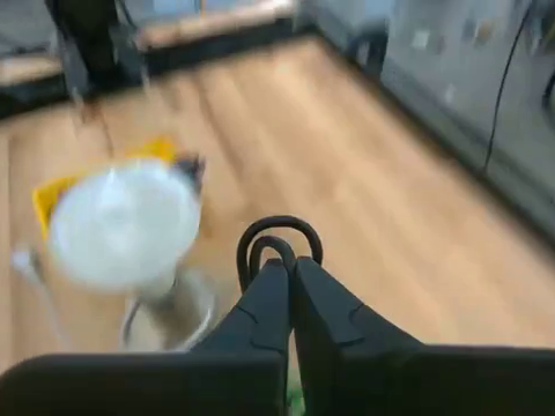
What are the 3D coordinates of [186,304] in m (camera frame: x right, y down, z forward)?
(-0.081, 0.085, 0.327)

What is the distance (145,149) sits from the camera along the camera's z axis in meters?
0.425

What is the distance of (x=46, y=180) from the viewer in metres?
0.465

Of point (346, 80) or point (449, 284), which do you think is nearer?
point (449, 284)

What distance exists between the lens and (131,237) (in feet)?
0.686

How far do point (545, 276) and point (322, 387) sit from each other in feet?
1.354

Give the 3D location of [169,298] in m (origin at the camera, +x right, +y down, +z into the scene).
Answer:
(-0.086, 0.072, 0.292)

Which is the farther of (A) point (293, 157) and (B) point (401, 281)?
(A) point (293, 157)

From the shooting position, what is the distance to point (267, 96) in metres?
0.575

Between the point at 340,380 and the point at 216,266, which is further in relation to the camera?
the point at 216,266

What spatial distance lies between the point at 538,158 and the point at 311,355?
2032 mm

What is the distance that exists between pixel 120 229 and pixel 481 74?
2.412 metres

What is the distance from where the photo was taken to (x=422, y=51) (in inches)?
90.78

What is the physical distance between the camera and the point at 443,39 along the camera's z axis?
2388mm

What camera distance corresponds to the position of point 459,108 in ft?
6.441

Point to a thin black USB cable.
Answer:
(283, 221)

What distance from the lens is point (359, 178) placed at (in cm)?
47.3

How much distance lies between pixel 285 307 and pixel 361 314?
1.5 cm
